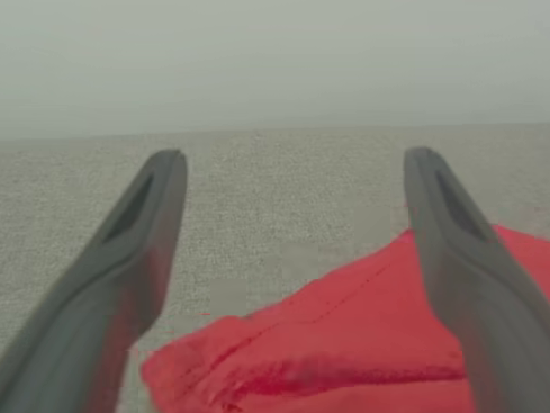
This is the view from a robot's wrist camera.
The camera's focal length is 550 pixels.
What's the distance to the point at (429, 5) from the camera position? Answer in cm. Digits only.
58.5
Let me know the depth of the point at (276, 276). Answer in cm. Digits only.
29.1
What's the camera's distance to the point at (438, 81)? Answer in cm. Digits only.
64.3
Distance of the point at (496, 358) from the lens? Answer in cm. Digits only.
6.9
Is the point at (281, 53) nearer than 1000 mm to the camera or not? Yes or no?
Yes.
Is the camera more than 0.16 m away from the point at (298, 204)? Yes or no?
Yes.
